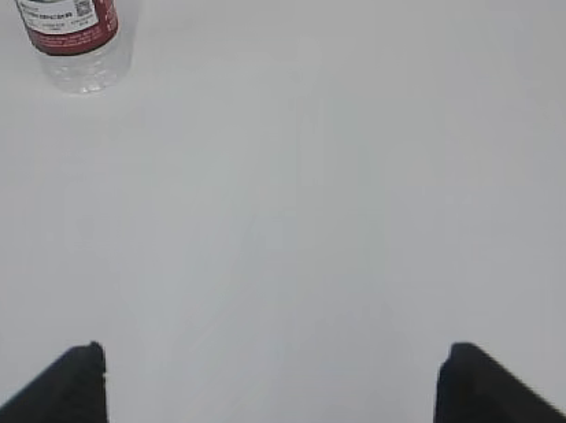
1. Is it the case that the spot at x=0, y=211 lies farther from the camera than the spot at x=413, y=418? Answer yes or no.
Yes.
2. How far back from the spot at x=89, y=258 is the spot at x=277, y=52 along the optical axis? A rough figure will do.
5 inches.
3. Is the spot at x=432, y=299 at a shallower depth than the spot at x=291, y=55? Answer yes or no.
Yes.
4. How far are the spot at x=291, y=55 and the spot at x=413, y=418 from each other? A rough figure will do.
11 inches.
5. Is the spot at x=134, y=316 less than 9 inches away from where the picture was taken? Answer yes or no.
No.
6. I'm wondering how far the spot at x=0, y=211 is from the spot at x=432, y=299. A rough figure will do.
11 inches.
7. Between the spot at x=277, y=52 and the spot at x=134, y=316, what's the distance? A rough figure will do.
9 inches.
